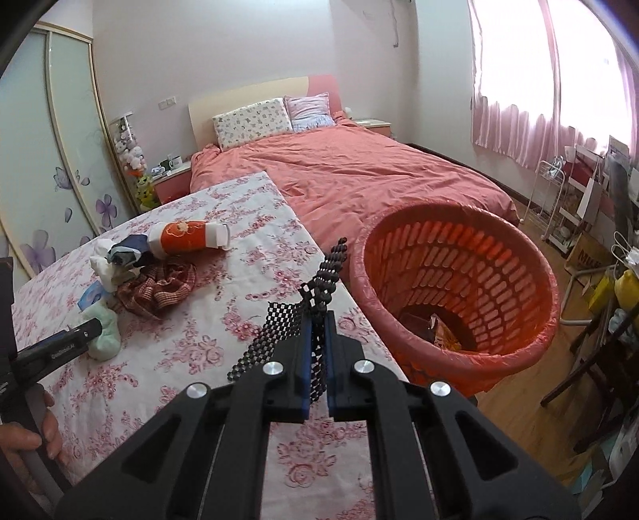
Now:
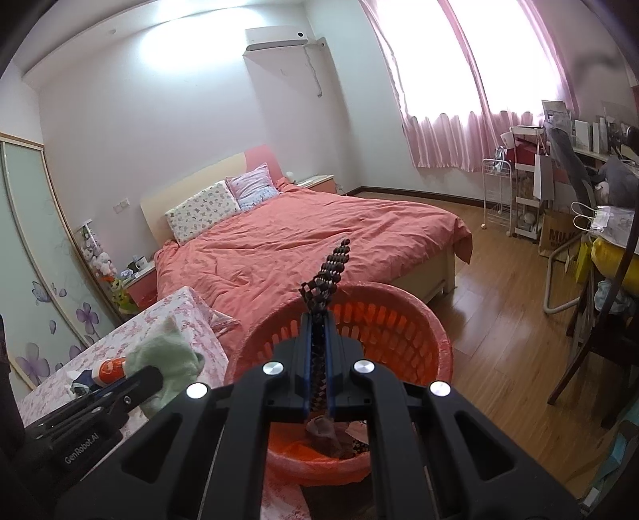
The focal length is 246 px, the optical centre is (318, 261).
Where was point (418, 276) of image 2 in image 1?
hidden
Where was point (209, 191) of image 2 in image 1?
[265, 105]
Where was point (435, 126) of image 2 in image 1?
[503, 113]
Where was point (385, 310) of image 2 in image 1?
[491, 240]
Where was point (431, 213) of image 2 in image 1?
[490, 187]
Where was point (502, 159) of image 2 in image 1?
[559, 168]
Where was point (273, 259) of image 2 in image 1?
[332, 179]
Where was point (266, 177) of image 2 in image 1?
[325, 105]
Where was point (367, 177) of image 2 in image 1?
[421, 137]
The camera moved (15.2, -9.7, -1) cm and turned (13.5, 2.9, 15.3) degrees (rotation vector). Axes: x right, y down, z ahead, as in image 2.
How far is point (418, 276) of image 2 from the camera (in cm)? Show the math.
In image 1: hidden, so can't triangulate
Estimated depth ≈ 101.6 cm
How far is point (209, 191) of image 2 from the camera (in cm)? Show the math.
In image 1: (265, 105)
Lens distortion: too large to triangulate
Estimated depth ≈ 211.2 cm
